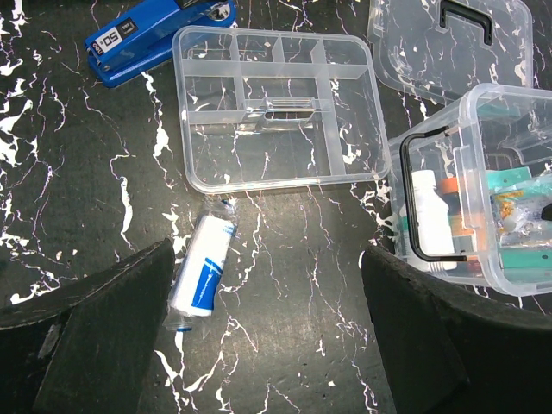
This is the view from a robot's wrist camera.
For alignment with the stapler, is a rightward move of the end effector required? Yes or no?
No

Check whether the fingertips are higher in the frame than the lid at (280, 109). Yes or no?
No

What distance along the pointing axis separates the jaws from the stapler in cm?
About 20.3 cm

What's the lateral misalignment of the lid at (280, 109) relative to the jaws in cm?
Right by 1.0 cm

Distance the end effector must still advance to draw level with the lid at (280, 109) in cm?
About 19.5 cm

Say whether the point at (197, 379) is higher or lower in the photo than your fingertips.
Lower

